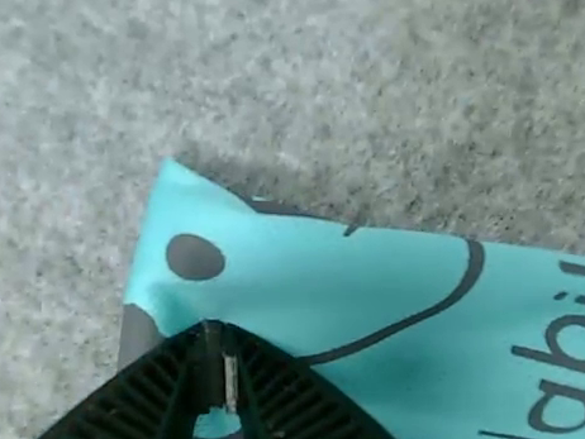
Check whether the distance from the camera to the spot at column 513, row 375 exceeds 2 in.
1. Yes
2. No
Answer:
1
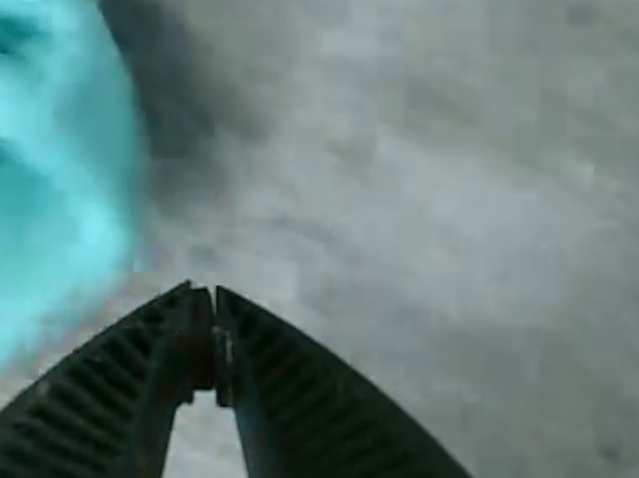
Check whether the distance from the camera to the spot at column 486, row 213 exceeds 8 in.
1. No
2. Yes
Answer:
1
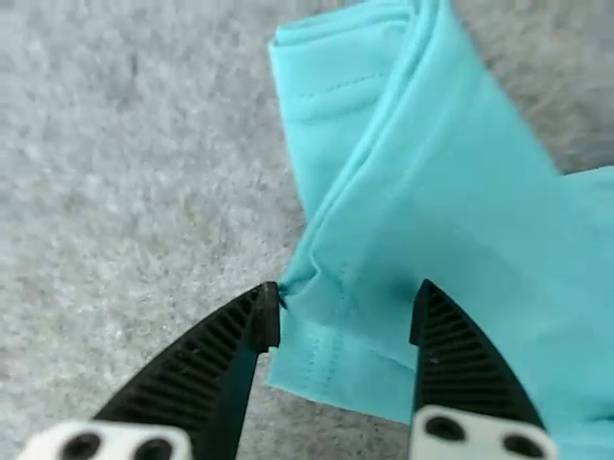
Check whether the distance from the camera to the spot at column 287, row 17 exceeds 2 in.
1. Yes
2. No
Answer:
1
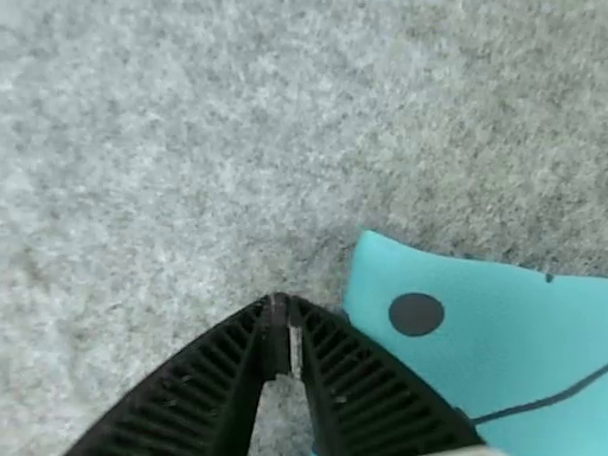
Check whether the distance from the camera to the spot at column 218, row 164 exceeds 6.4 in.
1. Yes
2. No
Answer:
2
